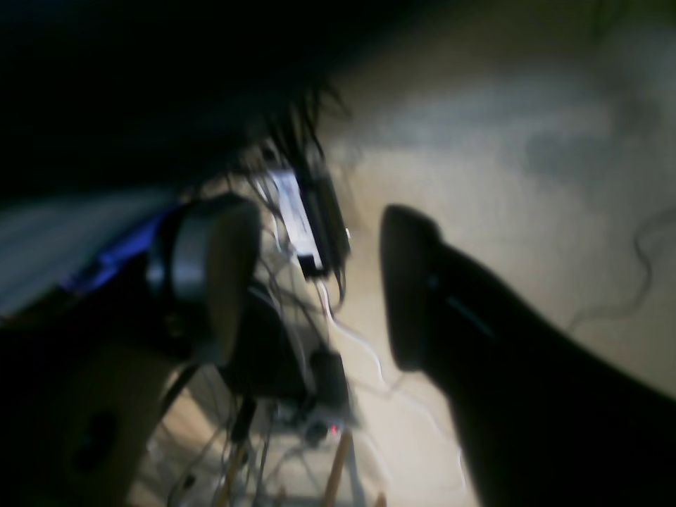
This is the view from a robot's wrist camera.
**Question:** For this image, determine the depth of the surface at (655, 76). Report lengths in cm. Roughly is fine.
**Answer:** 64cm

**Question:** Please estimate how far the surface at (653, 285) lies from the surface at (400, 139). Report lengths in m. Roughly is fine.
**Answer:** 0.56m

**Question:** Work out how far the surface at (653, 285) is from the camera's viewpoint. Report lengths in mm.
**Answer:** 784mm

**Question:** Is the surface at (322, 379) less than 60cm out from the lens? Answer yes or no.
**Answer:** no

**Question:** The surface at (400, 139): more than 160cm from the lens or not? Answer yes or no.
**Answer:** no

